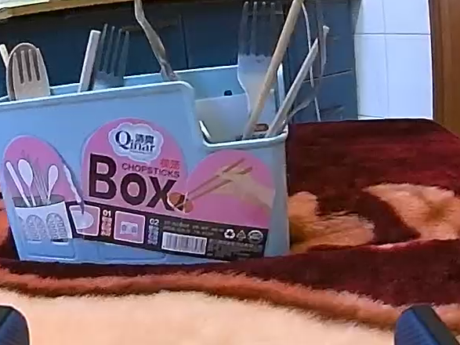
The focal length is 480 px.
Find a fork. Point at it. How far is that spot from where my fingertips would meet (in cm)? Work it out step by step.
Where the fingertips would meet: pixel (213, 308), depth ≈ 12.9 cm
Fork: pixel (262, 19), depth ≈ 28.1 cm
Forward = object depth − fingertip depth = 28.1 − 12.9 = 15.2 cm
Right of the fingertips ≈ 3.1 cm
Down from the fingertips ≈ -13.2 cm
Straight-line distance = √(forward² + right² + down²) = √(15.2² + 3.1² + (-13.2)²) = 20.4 cm
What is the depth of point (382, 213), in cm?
32.1
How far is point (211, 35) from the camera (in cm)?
113.4
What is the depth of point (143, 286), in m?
0.258
